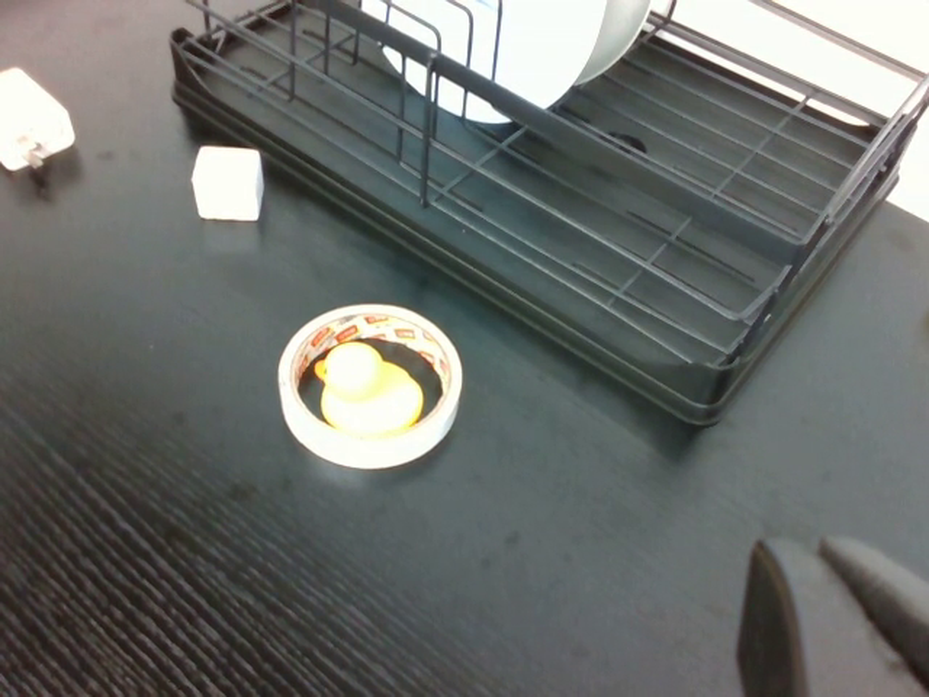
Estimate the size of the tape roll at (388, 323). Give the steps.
Actual size: about 9.2 cm
Edges: (279, 386), (460, 386)
Apparent size = 460 - 279 = 181 px
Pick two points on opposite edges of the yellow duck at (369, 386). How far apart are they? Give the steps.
Actual size: about 4.3 cm
Edges: (339, 429), (389, 361)
Apparent size = sqrt((389 - 339)^2 + (429 - 361)^2) = 84 px
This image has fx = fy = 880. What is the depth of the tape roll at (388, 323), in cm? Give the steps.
Distance = focal length * actual size / apparent size = 880 * 9.2 / 181 = 44.7 cm
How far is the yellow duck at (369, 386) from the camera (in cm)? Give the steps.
Distance = focal length * actual size / apparent size = 880 * 4.3 / 84 = 45.0 cm
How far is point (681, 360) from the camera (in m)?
0.470
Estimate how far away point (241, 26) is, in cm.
60.9
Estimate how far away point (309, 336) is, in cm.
46.9
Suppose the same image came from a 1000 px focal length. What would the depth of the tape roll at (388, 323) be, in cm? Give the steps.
Distance = focal length * actual size / apparent size = 1000 * 9.2 / 181 = 50.8 cm
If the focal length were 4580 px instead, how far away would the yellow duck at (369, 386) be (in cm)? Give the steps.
Distance = focal length * actual size / apparent size = 4580 * 4.3 / 84 = 234.5 cm
